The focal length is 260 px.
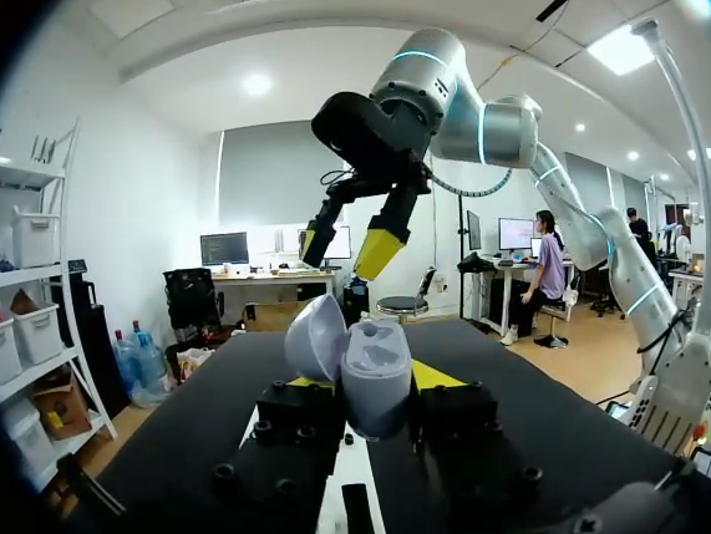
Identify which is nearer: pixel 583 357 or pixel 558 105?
pixel 583 357

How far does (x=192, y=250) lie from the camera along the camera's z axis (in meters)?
2.708

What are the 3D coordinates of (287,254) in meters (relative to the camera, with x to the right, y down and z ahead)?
(-0.769, -0.137, 2.877)

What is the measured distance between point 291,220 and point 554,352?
2.938 m

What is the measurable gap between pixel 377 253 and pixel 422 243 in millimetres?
2877

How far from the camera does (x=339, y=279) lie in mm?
2850

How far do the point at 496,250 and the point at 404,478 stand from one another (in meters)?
3.171

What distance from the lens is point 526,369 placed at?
387 millimetres

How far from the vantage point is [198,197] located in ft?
9.078

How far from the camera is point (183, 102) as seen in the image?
1.793 metres

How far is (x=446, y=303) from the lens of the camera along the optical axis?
302.1 cm

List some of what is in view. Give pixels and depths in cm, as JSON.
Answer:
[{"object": "open earbud case", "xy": [374, 370], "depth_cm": 8.6}]

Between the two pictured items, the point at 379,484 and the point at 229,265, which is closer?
the point at 379,484

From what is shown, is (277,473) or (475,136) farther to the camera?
(475,136)

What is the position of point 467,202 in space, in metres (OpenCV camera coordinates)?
(1.321, -0.771, 2.846)

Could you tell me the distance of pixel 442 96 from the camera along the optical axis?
0.774ft

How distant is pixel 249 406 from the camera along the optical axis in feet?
1.142

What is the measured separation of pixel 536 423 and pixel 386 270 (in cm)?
271.6
